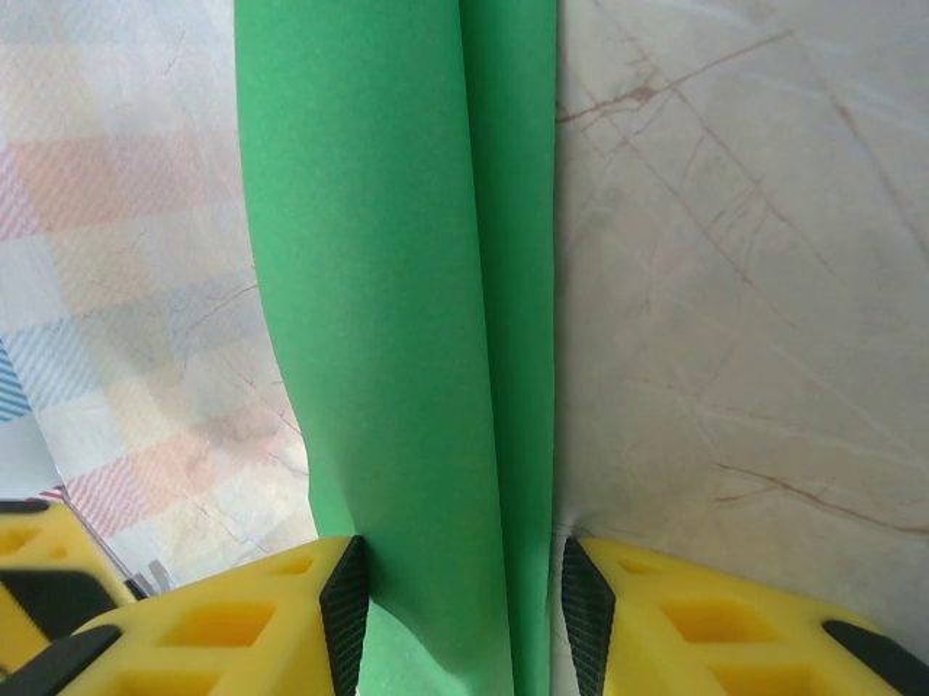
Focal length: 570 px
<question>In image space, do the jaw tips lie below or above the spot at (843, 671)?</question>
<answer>The jaw tips appear above the spot at (843, 671) in the picture.</answer>
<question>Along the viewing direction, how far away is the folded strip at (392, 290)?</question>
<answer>It's 6.5 centimetres away.</answer>
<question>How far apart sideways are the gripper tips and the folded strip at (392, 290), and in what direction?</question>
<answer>Maybe 0.9 centimetres to the left.</answer>
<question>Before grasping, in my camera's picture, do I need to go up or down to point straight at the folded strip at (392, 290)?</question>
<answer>Up in the wrist-cam view.</answer>
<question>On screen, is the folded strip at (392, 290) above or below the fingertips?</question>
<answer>The folded strip at (392, 290) appears above the fingertips in the frame.</answer>
